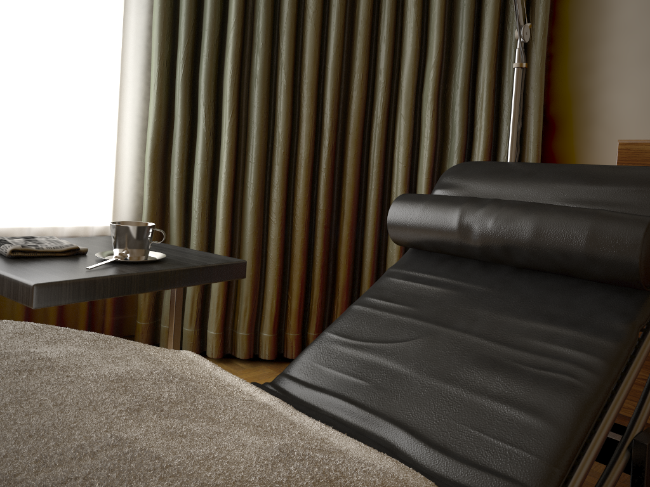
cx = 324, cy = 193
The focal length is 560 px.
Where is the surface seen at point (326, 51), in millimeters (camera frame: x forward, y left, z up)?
(2153, -6, 544)

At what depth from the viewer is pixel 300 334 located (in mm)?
2170

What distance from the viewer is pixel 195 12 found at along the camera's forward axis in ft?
6.98

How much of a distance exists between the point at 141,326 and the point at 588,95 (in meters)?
1.95

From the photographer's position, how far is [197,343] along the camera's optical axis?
213cm

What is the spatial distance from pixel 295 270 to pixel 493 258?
1.11 m

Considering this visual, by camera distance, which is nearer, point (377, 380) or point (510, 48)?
point (377, 380)

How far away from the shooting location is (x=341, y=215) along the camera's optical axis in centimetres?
220

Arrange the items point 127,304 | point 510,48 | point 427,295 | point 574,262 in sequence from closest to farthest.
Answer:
1. point 574,262
2. point 427,295
3. point 510,48
4. point 127,304

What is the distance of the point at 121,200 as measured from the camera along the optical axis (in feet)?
7.10

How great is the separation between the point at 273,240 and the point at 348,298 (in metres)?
0.38

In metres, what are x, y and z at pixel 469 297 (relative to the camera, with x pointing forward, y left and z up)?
(1.15, -0.30, -0.21)

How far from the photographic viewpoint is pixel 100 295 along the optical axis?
1045 millimetres

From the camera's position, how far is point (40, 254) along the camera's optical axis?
119 cm

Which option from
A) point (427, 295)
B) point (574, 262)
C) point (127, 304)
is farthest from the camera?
point (127, 304)

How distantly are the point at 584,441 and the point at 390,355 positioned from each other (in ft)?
1.20

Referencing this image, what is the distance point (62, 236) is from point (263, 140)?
2.64ft

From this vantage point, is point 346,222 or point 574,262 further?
point 346,222

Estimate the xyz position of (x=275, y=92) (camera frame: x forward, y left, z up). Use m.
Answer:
(2.15, 0.19, 0.39)

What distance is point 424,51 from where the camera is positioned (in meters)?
2.21

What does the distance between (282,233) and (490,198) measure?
42.2 inches

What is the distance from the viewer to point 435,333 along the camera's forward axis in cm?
108

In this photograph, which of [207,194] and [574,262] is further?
[207,194]
